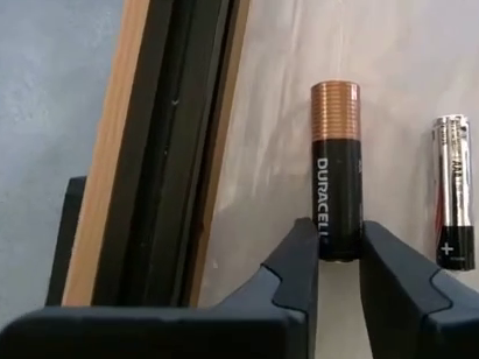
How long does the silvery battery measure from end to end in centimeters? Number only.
4.1
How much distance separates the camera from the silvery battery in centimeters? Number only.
9.9
